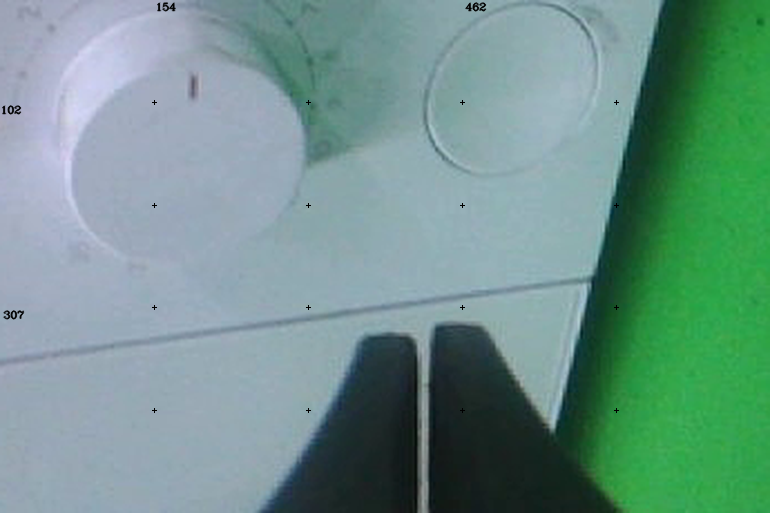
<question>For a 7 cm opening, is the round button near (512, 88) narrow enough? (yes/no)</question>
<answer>Yes</answer>
